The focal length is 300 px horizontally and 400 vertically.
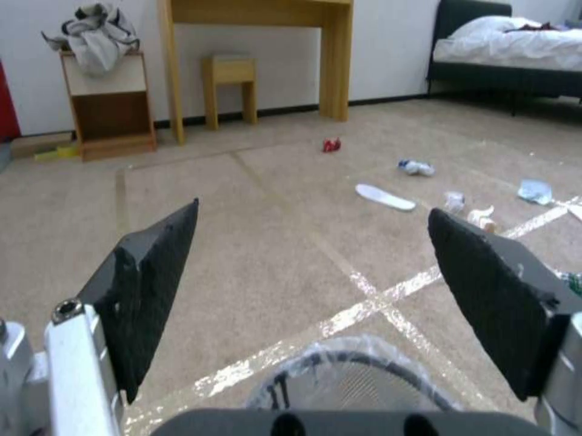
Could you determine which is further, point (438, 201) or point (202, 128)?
point (202, 128)

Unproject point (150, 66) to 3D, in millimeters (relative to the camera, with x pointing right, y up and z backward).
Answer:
(-1036, 830, -2156)

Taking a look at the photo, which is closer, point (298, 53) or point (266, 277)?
point (266, 277)

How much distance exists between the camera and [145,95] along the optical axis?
6.130 ft

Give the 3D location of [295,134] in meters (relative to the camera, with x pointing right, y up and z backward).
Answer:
(0.031, 0.463, -2.194)

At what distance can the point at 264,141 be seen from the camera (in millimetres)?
2036

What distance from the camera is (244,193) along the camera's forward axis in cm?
136.1

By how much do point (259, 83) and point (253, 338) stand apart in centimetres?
219.0

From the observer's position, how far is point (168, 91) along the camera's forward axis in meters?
2.123

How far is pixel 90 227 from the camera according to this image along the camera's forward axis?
107.8cm

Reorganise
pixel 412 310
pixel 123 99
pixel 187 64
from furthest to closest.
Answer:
pixel 187 64, pixel 123 99, pixel 412 310

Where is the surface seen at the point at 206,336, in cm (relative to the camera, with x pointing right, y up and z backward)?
(-20.1, -21.3, -69.7)

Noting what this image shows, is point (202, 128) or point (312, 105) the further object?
point (312, 105)

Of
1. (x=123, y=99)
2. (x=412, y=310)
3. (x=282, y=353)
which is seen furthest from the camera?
(x=123, y=99)

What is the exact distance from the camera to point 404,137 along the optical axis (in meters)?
2.161

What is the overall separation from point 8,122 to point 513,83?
4.039 m

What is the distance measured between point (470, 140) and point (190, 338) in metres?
2.182

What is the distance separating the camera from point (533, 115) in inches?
111.58

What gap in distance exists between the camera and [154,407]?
1.832 feet

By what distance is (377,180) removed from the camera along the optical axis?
148.9cm

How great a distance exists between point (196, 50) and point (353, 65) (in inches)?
60.38

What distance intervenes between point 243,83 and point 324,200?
4.956 ft

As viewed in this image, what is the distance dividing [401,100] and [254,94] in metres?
1.895
